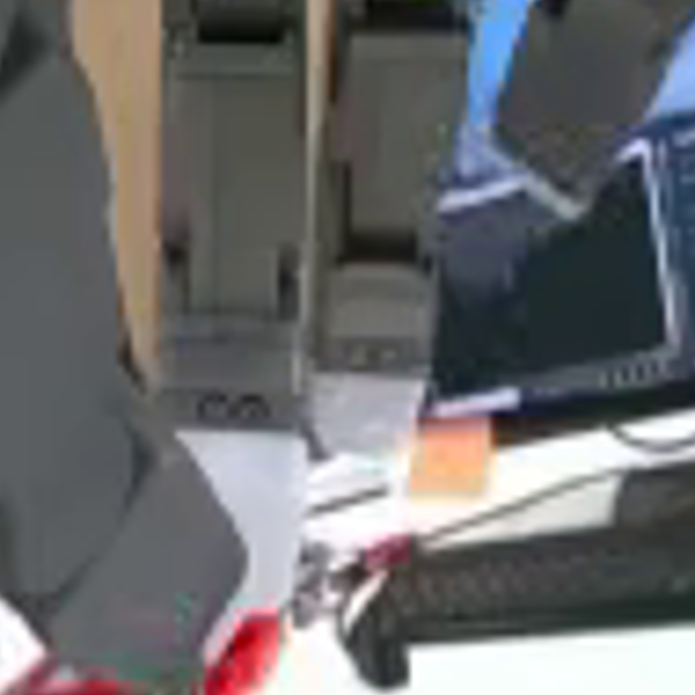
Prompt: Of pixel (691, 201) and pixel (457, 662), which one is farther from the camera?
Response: Pixel (691, 201).

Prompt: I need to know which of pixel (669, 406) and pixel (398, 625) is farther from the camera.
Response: Pixel (669, 406).

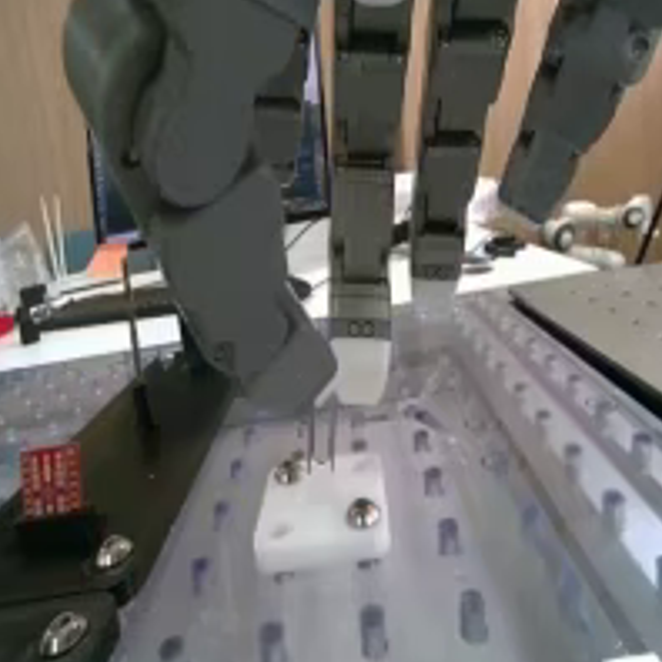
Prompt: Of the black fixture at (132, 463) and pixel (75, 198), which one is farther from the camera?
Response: Pixel (75, 198).

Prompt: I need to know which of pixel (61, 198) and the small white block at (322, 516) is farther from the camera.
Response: Pixel (61, 198).

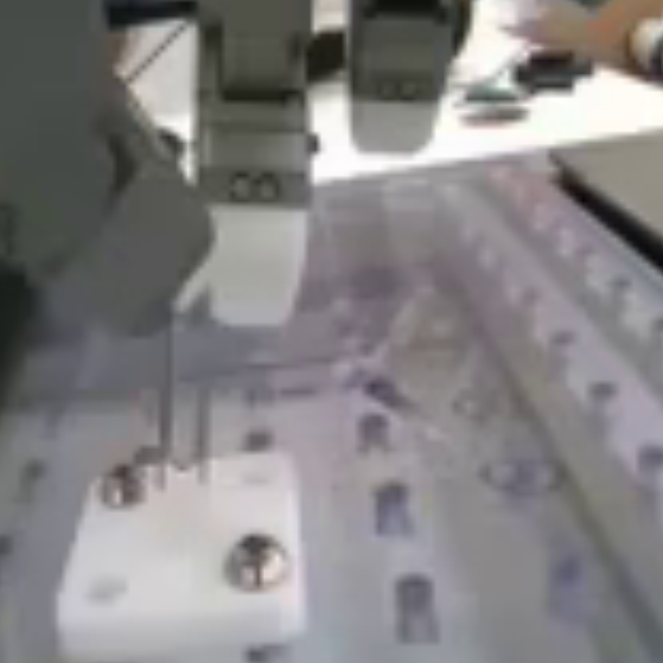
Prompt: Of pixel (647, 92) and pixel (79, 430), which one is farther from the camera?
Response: Pixel (647, 92).

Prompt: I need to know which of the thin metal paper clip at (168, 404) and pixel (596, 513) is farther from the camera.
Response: The thin metal paper clip at (168, 404).

